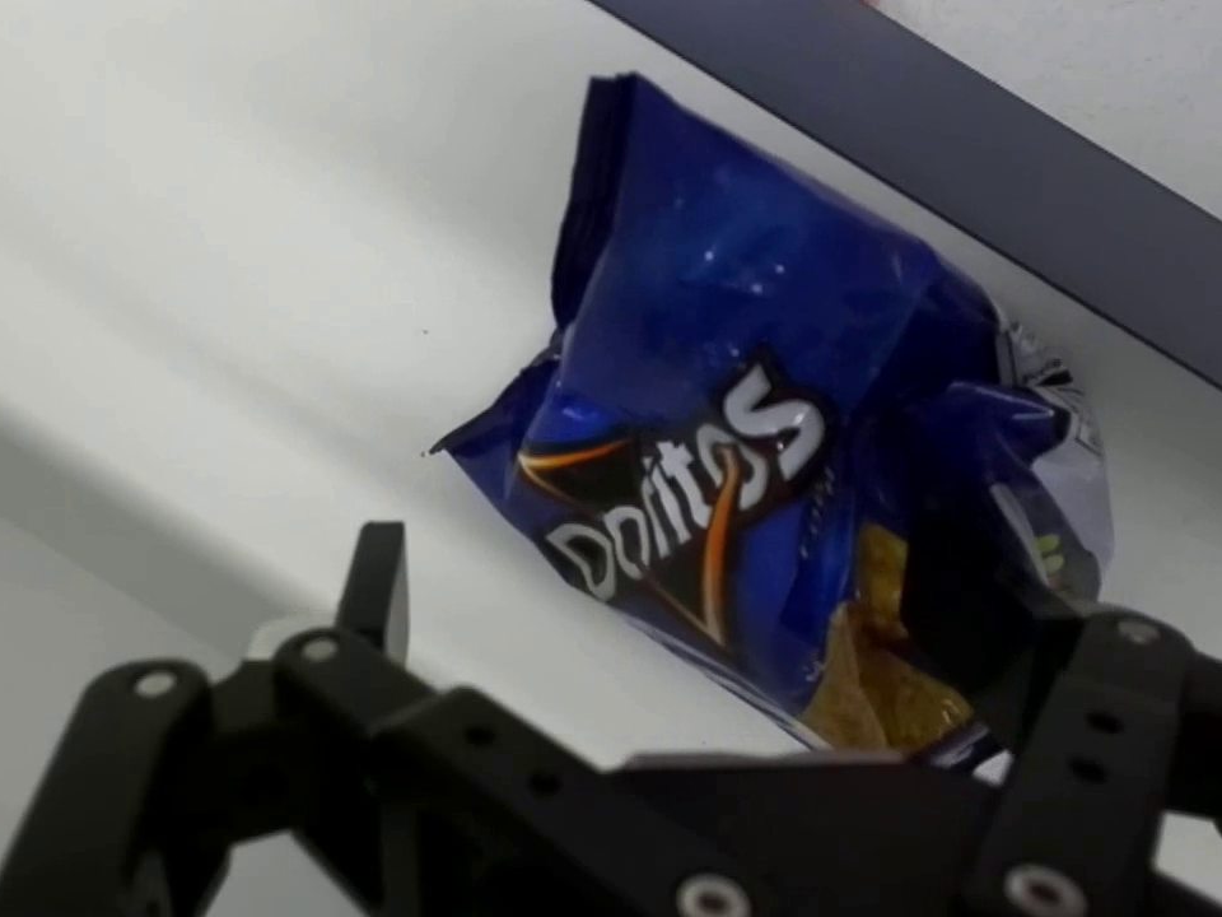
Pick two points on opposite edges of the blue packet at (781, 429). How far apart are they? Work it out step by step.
Actual size: about 8.7 cm
Endpoints: (646, 631), (912, 237)
Size in the image = sqrt((912 - 646)^2 + (631 - 237)^2) = 475 px
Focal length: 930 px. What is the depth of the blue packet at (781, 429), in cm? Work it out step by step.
Distance = focal length * actual size / size in the image = 930 * 8.7 / 475 = 17.0 cm
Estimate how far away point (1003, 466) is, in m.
0.148
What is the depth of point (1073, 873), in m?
0.070
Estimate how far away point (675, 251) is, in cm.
15.9
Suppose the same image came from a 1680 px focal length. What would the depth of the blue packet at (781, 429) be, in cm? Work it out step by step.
Distance = focal length * actual size / size in the image = 1680 * 8.7 / 475 = 30.8 cm
